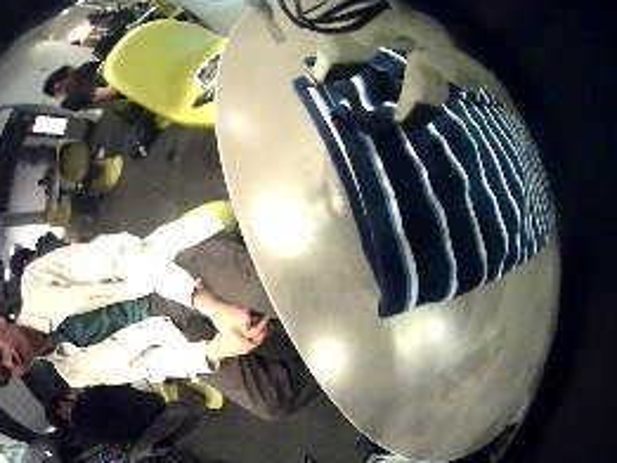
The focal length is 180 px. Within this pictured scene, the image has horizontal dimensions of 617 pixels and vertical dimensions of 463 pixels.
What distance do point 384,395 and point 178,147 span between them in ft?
5.381

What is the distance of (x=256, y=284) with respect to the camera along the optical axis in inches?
14.45

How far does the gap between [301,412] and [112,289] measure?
1308 mm

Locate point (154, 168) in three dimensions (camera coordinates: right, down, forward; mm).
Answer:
(-1252, -631, 1137)

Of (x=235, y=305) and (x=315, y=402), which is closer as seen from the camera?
(x=235, y=305)

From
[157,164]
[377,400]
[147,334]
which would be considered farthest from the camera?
[157,164]

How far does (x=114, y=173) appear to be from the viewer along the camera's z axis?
123.1 cm

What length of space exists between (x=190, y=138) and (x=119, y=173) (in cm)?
129.5

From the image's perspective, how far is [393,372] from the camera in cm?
11.2

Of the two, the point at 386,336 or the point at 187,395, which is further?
the point at 187,395

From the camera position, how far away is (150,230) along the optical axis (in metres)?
1.119

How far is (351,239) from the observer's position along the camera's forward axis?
0.125 m

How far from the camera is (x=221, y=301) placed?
0.351m

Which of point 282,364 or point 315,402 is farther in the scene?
point 315,402

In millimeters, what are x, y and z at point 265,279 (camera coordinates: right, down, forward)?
(-33, 38, 135)

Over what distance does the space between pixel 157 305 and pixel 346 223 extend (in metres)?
0.528

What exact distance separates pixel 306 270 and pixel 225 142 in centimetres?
13.7

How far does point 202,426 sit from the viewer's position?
0.835 m

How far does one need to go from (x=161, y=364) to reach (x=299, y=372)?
1.414ft

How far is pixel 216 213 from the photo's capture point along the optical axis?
1.566 ft

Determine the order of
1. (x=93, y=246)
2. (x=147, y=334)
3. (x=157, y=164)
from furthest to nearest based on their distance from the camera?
(x=157, y=164) → (x=147, y=334) → (x=93, y=246)

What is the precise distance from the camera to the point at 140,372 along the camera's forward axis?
0.246m

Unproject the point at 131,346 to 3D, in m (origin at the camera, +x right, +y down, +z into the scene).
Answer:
(-0.475, 0.313, 0.253)
